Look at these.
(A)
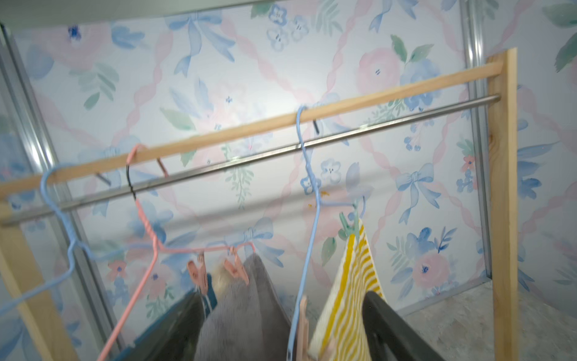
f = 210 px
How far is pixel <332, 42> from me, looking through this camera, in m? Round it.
0.60 meters

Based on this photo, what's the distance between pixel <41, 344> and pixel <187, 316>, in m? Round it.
0.31 meters

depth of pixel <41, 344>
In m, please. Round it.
0.23 meters

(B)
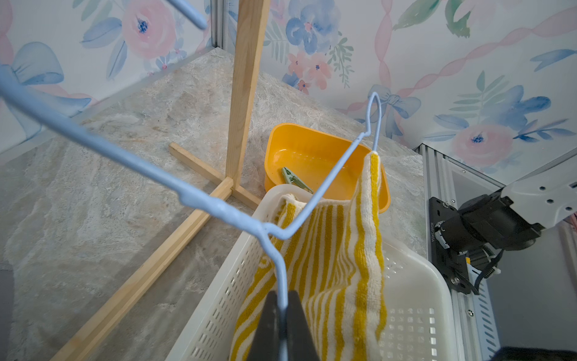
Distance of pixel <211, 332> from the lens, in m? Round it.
0.20 meters

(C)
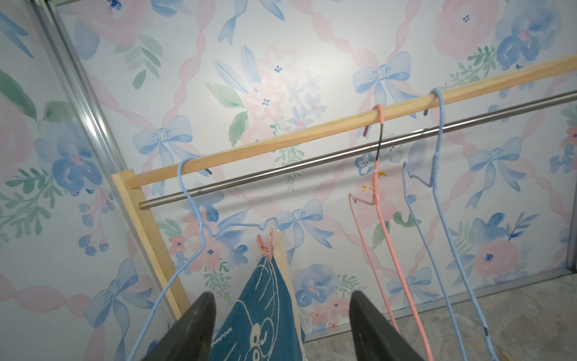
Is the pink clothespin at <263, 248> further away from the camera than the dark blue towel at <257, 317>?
yes

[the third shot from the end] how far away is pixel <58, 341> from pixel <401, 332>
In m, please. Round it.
0.38 meters

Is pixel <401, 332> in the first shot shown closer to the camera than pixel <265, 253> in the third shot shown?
yes

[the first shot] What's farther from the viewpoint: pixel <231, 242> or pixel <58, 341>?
pixel <231, 242>

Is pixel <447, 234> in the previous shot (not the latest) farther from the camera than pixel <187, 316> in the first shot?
yes

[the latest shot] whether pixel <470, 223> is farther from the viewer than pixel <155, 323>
yes

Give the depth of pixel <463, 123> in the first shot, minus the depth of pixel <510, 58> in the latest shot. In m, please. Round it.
0.19 meters

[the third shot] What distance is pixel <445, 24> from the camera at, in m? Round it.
0.50 meters

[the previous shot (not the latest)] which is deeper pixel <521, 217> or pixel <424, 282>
pixel <521, 217>

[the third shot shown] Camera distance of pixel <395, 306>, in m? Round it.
0.67 meters

